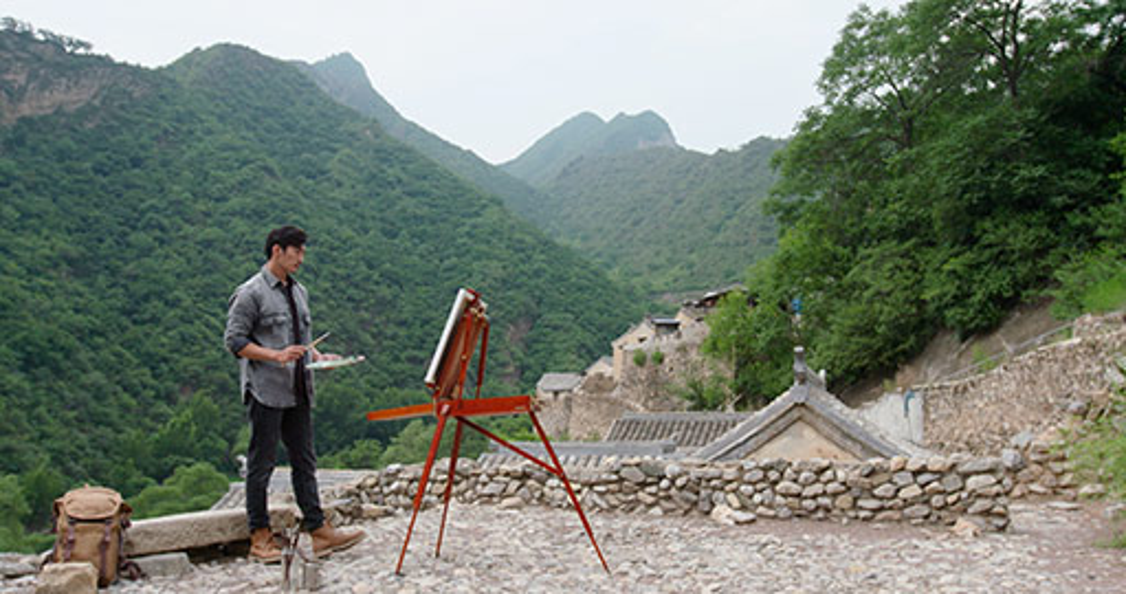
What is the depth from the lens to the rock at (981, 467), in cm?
576.2
